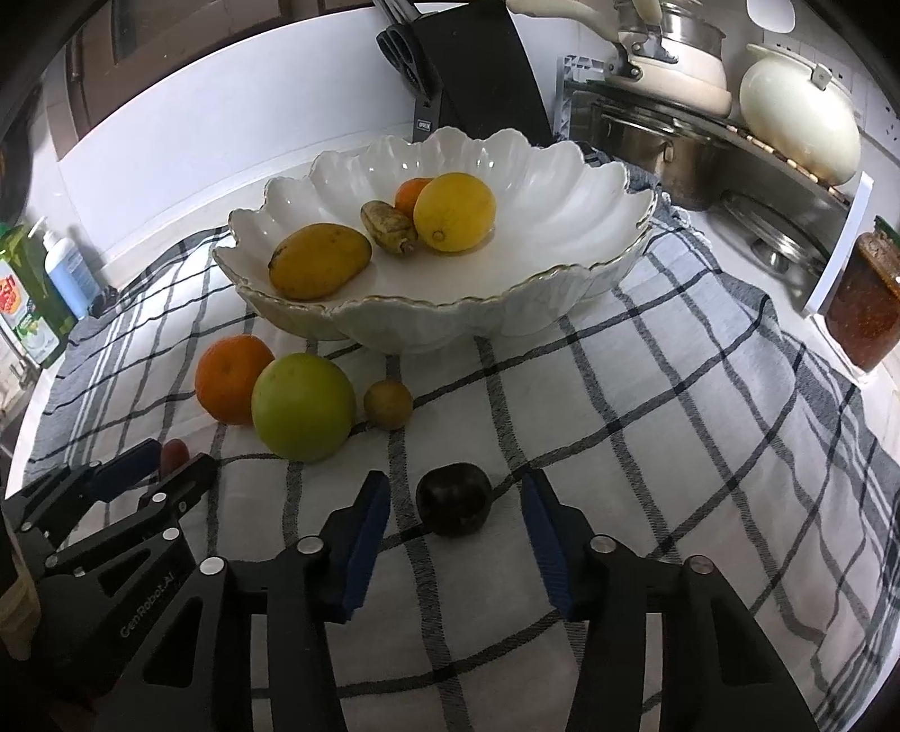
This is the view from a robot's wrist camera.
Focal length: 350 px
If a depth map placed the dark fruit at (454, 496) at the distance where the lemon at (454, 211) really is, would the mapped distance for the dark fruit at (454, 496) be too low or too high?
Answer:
too high
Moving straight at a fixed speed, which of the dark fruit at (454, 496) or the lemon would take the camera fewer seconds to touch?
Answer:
the dark fruit
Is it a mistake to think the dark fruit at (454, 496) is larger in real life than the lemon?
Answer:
yes
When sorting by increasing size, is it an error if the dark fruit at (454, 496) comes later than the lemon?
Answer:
yes
